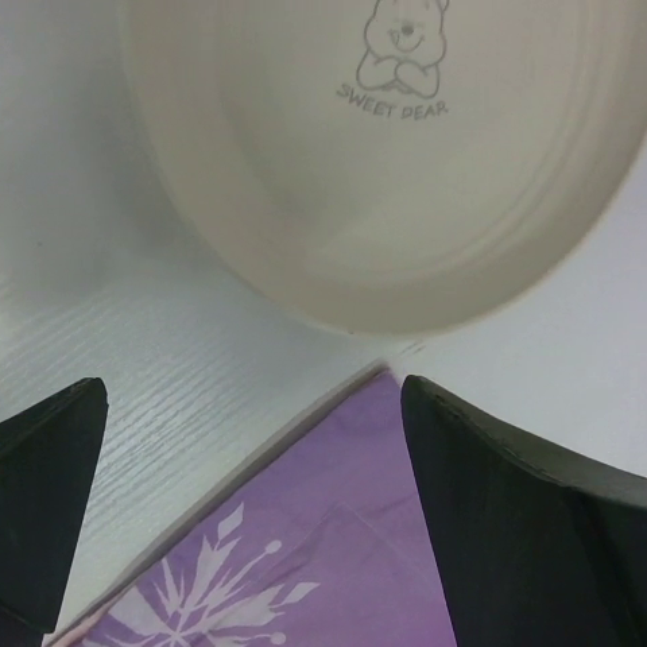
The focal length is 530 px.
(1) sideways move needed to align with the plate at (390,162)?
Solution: Right by 0.052 m
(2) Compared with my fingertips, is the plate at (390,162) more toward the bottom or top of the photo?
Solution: Top
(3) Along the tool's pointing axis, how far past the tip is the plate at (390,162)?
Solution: About 0.094 m
